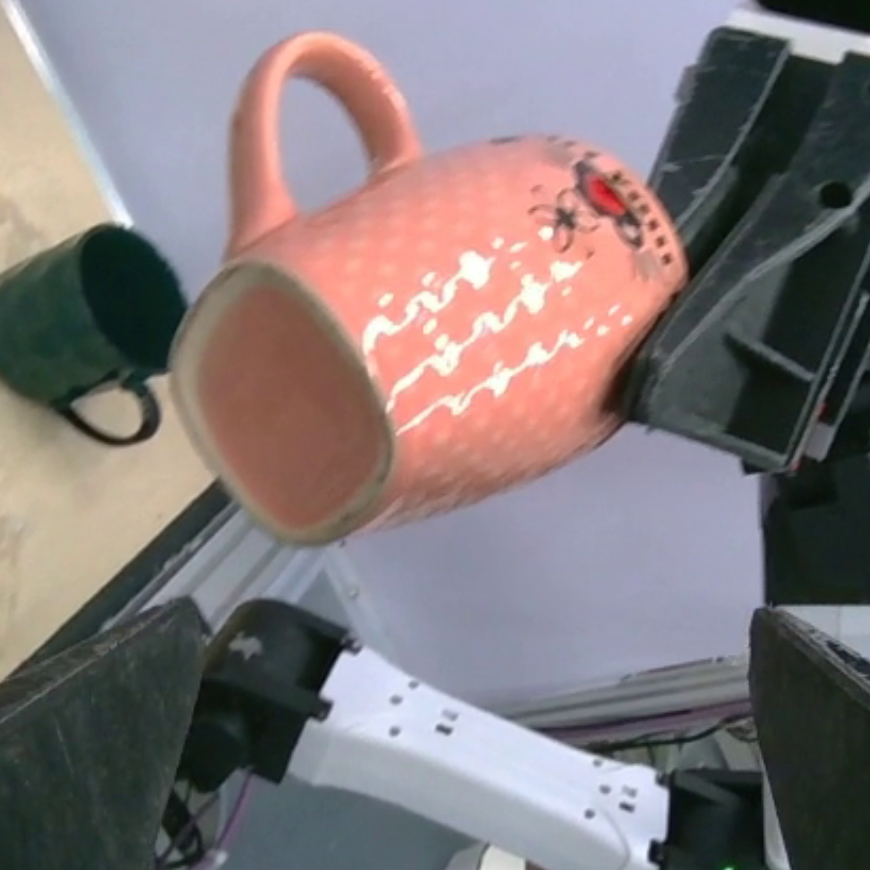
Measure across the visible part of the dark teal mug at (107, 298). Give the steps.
True size ≈ 11.2 cm
Edges: (43, 403), (144, 238)
Size in pixels = √((144 - 43)² + (403 - 238)²) = 193 px
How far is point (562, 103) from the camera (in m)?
0.607
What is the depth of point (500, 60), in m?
0.603
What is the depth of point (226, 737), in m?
0.445
